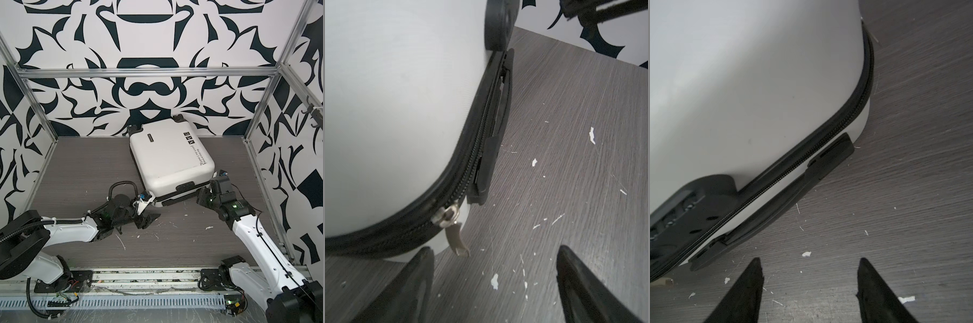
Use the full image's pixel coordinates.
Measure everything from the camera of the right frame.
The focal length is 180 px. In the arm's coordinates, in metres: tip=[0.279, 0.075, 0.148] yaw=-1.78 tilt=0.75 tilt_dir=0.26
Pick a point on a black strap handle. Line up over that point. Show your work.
Black strap handle: at (776, 201)
Going straight down, the gripper lands at: (854, 227)
Gap right in the picture ~ -0.061 m
Gap up in the picture ~ 0.030 m
Picture right, in the arm's axes = (cos(yaw), sin(yaw)) = (cos(-1.78), sin(-1.78)) = (-0.208, -0.978)
Picture up, in the arm's axes = (-sin(yaw), cos(yaw)) = (0.978, -0.208)
Move = gap right * picture right + gap up * picture up = -0.061 * (-0.208, -0.978) + 0.030 * (0.978, -0.208) = (0.042, 0.053) m
Target = tip + move = (0.279, 0.075) + (0.042, 0.053) = (0.321, 0.128) m
Length of the move = sqrt(0.042**2 + 0.053**2) = 0.068 m
Already lined up (within 0.02 m)? 0.068 >= 0.02, so no
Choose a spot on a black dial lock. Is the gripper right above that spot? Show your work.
Black dial lock: at (675, 218)
Going straight down, the gripper lands at: (854, 227)
Gap right in the picture ~ -0.068 m
Gap up in the picture ~ 0.023 m
Picture right, in the arm's axes = (cos(yaw), sin(yaw)) = (cos(-1.78), sin(-1.78)) = (-0.208, -0.978)
Picture up, in the arm's axes = (-sin(yaw), cos(yaw)) = (0.978, -0.208)
Move = gap right * picture right + gap up * picture up = -0.068 * (-0.208, -0.978) + 0.023 * (0.978, -0.208) = (0.037, 0.062) m
Target = tip + move = (0.279, 0.075) + (0.037, 0.062) = (0.316, 0.137) m
Length of the move = sqrt(0.037**2 + 0.062**2) = 0.072 m
Lined up (within 0.02 m)? 0.072 >= 0.02, so no
